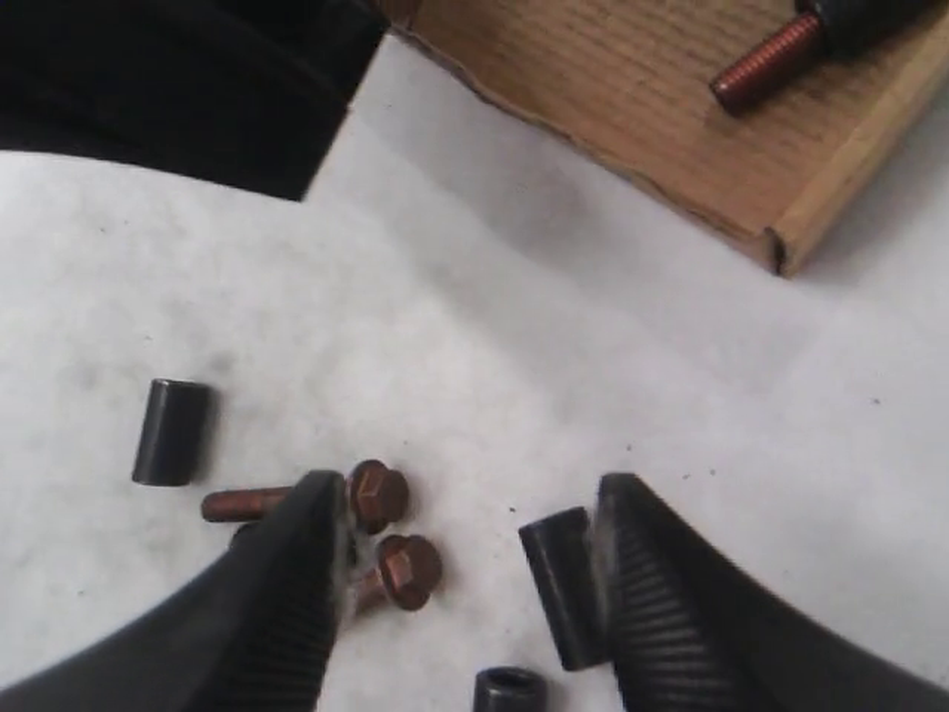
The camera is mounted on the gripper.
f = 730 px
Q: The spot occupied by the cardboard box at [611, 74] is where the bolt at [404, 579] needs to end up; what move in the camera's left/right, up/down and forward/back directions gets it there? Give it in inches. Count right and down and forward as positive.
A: [2, -5, 0]
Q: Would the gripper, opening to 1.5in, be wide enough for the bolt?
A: yep
